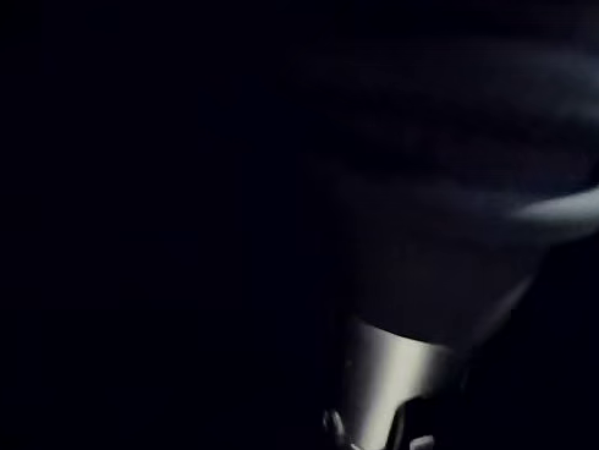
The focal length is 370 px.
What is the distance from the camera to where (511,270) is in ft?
0.209

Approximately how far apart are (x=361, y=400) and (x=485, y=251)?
0.035 m

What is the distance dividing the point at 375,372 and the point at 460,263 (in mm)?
24

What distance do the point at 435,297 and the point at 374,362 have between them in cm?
1.6

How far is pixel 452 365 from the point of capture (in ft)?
0.217

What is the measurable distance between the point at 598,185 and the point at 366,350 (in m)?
0.062

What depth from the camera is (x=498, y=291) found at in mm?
65

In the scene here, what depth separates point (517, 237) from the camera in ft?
0.236

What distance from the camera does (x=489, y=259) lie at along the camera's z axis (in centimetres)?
6.5

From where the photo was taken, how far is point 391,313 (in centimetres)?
6.8

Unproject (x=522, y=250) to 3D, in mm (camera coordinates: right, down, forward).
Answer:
(39, 4, 67)

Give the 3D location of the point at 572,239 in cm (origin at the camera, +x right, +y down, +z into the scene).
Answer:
(4.8, 0.2, 6.7)

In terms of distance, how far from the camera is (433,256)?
0.223 feet

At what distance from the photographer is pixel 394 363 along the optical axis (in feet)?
0.215

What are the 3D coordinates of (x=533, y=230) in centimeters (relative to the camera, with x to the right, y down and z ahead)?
(4.6, 0.1, 7.5)

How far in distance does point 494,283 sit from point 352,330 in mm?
26

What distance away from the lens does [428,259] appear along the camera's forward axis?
0.219 feet
